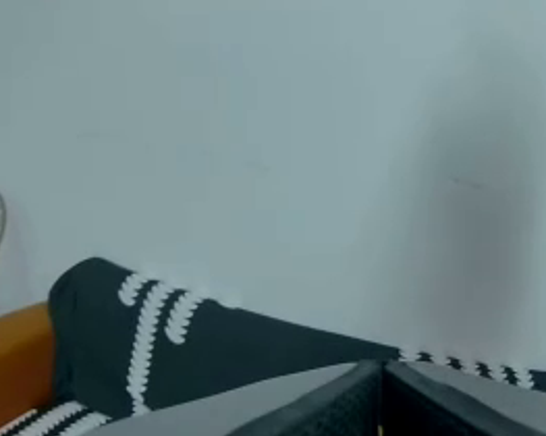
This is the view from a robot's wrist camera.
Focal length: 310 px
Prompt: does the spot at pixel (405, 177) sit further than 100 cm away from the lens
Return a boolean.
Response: False

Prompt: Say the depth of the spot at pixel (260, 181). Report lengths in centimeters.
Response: Approximately 66.5 cm.

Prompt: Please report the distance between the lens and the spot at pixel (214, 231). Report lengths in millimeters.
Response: 703 mm.

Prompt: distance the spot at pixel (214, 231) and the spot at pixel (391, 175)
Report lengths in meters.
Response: That's roughly 0.392 m.

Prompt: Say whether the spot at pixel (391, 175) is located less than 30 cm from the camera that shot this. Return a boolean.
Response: False

